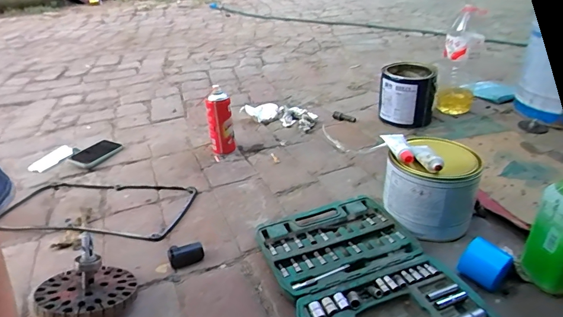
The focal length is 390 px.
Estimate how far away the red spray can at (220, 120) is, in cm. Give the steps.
Opposite edges: (215, 84), (224, 154)
Physical size ≈ 18.7 cm
Apparent size = √((224 − 215)² + (154 − 84)²) = 71 px
Depth = focal length × physical size ÷ apparent size = 390 × 18.7 ÷ 71 = 102.7 cm
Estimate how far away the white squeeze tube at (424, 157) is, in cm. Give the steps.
Opposite edges: (410, 145), (437, 172)
Physical size ≈ 6.6 cm
Apparent size = √((437 − 410)² + (172 − 145)²) = 38 px
Depth = focal length × physical size ÷ apparent size = 390 × 6.6 ÷ 38 = 67.7 cm
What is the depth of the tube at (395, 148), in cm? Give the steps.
Opposite edges: (387, 134), (410, 163)
Physical size ≈ 6.8 cm
Apparent size = √((410 − 387)² + (163 − 134)²) = 37 px
Depth = focal length × physical size ÷ apparent size = 390 × 6.8 ÷ 37 = 71.7 cm
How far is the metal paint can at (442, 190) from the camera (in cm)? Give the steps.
Opposite edges: (432, 137), (432, 240)
Physical size ≈ 18.8 cm
Apparent size = 240 − 137 = 103 px
Depth = focal length × physical size ÷ apparent size = 390 × 18.8 ÷ 103 = 71.2 cm
